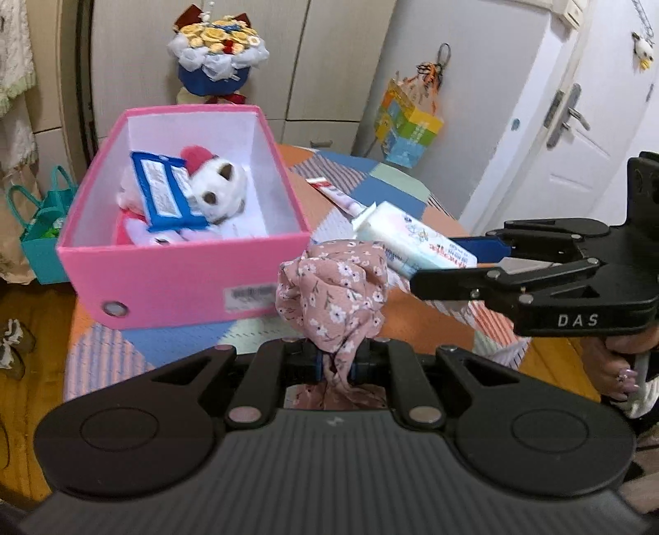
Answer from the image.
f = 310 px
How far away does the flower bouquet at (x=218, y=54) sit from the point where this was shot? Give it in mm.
578 mm.
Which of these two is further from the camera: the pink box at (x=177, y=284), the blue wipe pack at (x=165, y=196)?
The blue wipe pack.
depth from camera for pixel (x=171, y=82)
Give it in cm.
76.9 cm.
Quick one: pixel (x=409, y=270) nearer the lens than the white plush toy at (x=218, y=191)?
Yes.
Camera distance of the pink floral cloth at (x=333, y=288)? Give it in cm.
11.0 cm.
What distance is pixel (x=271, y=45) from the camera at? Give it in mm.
839 mm.
